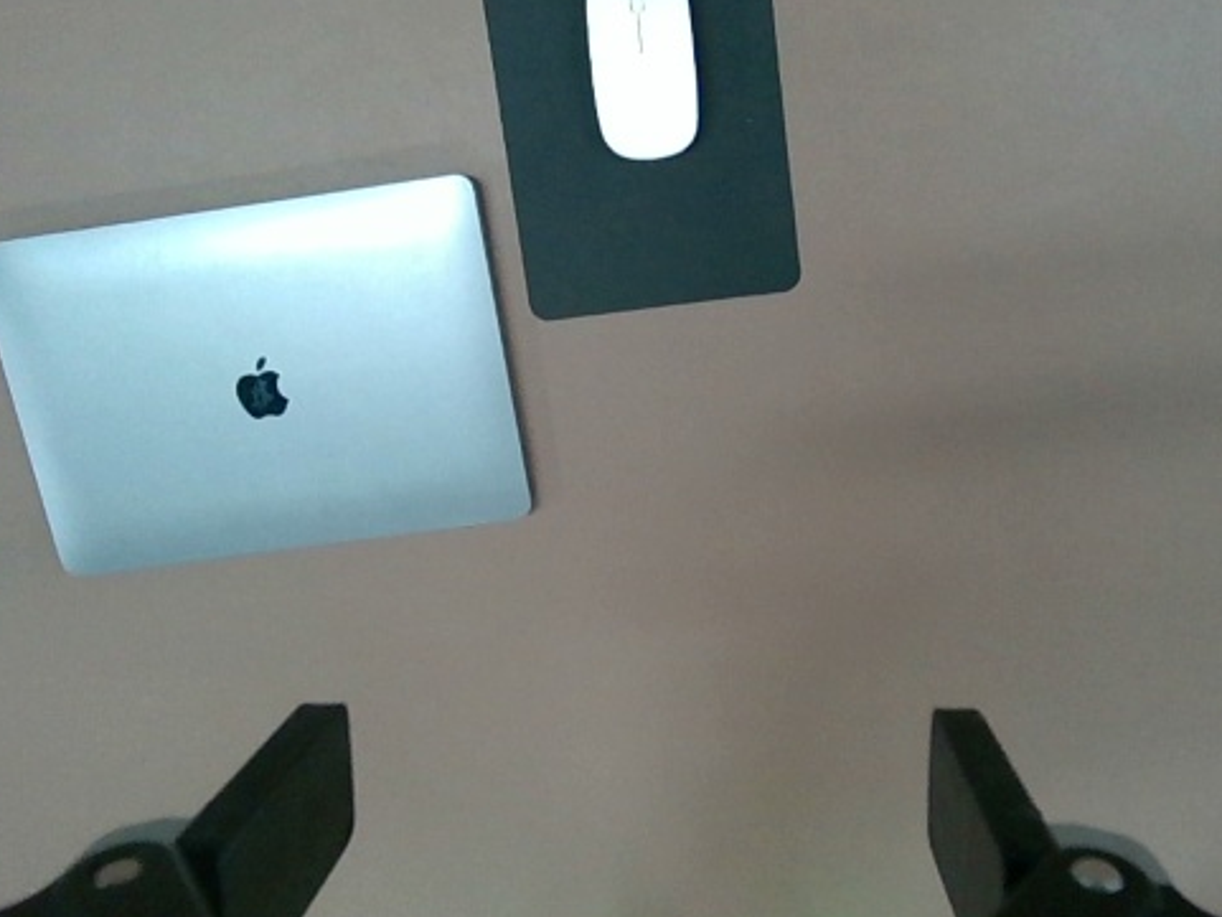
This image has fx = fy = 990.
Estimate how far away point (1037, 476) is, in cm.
62.1
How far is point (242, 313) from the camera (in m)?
0.589
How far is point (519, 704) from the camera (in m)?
0.649
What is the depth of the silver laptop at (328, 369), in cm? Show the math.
Real span ≈ 30.3 cm
Edge pixels: (18, 415), (500, 344)
Span in pixels = √((500 − 18)² + (415 − 344)²) = 487 px
Distance from the camera = focal length × real span / span in pixels = 990 × 30.3 / 487 = 61.6 cm
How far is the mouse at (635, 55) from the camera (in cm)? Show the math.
Real span ≈ 6.0 cm
Edge pixels: (589, 61), (695, 49)
Span in pixels = √((695 − 589)² + (61 − 49)²) = 107 px
Distance from the camera = focal length × real span / span in pixels = 990 × 6.0 / 107 = 55.5 cm
